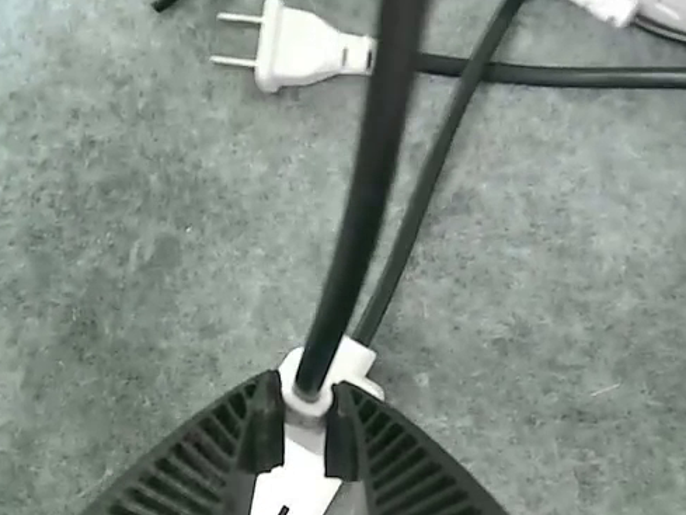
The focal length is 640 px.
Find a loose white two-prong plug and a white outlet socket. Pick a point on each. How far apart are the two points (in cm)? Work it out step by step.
Loose white two-prong plug: pixel (298, 47), depth ≈ 17.2 cm
White outlet socket: pixel (293, 508), depth ≈ 17.3 cm
Offset in the image plane ≈ 12.5 cm
Depth offset = 17.3 − 17.2 = 0.1 cm
Distance = √(offset in the image plane² + depth offset²) = √(12.5² + 0.1²) = 12.5 cm
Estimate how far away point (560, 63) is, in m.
0.17
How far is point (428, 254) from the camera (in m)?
0.17
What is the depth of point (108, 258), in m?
0.19
